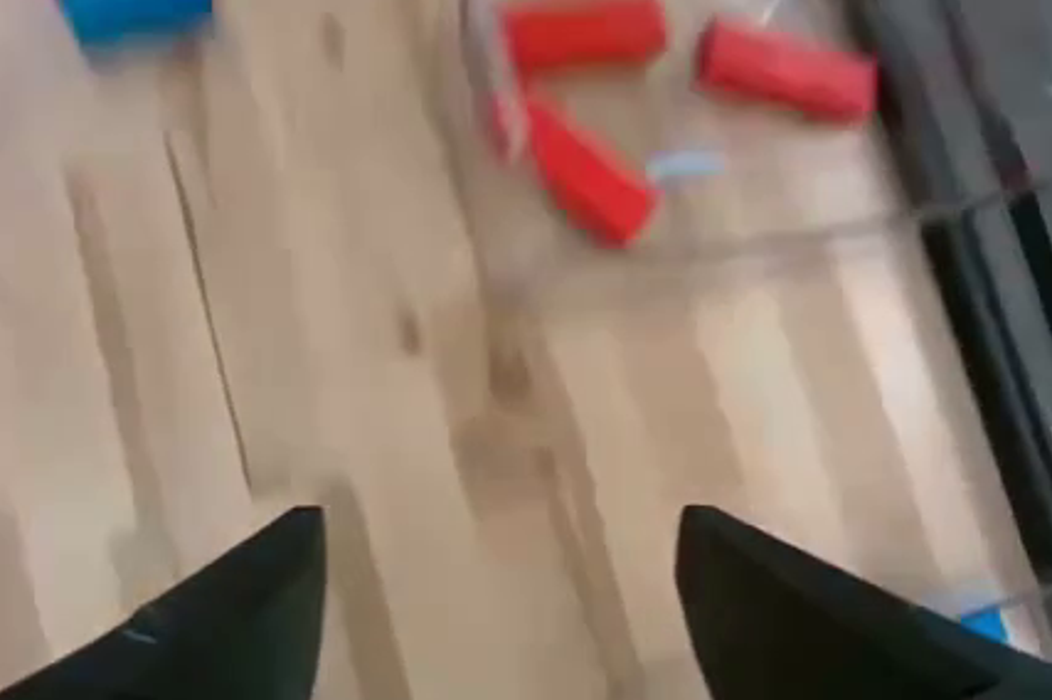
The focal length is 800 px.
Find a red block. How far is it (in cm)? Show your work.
Position in the image: (762, 62)
Edges: (780, 102), (797, 40)
Size in the image = √((797 - 780)² + (102 - 40)²) = 64 px
True size ≈ 3.3 cm
Distance from the camera = focal length · true size / size in the image = 800 · 3.3 / 64 = 41.2 cm
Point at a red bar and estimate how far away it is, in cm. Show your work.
Position in the image: (599, 191)
Edges: (530, 140), (644, 226)
Size in the image = √((644 - 530)² + (226 - 140)²) = 143 px
True size ≈ 6.5 cm
Distance from the camera = focal length · true size / size in the image = 800 · 6.5 / 143 = 36.4 cm
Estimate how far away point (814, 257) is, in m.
0.403
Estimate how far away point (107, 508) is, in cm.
31.7
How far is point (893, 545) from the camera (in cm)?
38.4
